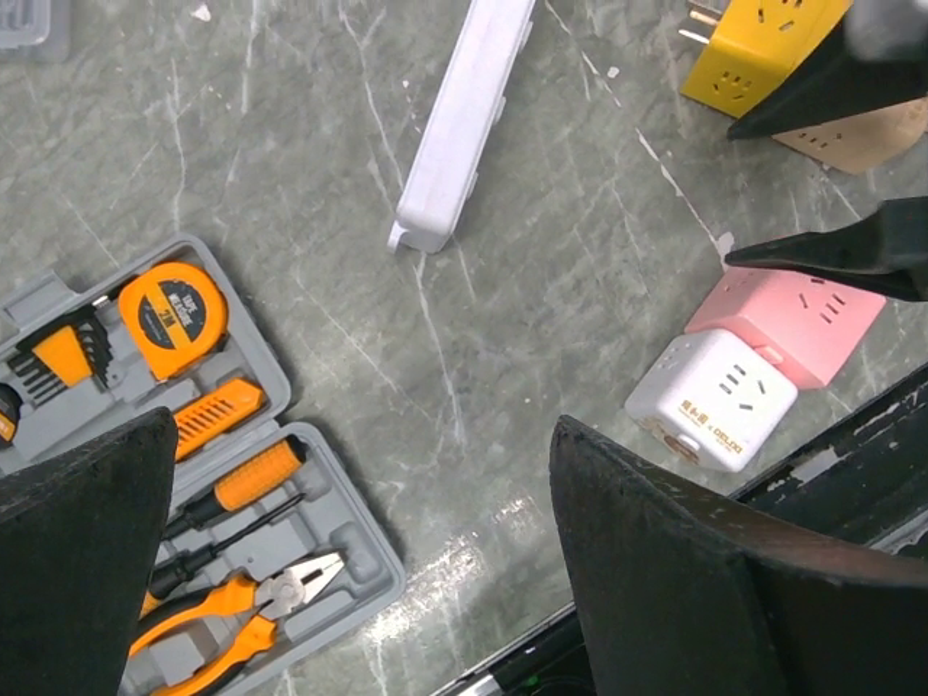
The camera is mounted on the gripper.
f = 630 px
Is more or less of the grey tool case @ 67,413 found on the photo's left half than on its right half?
more
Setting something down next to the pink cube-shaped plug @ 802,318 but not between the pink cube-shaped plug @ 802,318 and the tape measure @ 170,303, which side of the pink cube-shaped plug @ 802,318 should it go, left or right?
right
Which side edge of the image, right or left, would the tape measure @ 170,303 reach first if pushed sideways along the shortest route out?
left
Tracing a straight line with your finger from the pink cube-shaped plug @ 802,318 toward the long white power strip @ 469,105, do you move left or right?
left
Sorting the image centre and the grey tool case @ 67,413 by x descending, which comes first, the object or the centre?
the centre
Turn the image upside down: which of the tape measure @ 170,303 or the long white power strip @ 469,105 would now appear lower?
the long white power strip
